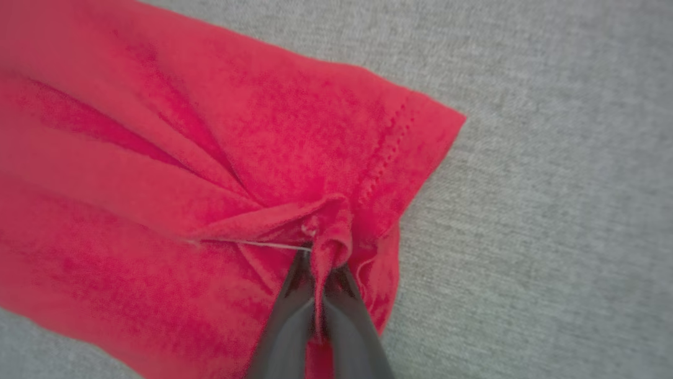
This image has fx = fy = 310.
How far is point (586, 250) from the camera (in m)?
0.089
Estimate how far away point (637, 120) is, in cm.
8.9
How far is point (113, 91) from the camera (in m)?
0.116
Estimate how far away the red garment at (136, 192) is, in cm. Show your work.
Physical size ≈ 13.1 cm
Opposite edges: (81, 338), (202, 22)
Size in pixels = √((202 − 81)² + (338 − 22)²) = 338 px
Depth = focal length × physical size / size in pixels = 310 × 13.1 / 338 = 12.0 cm
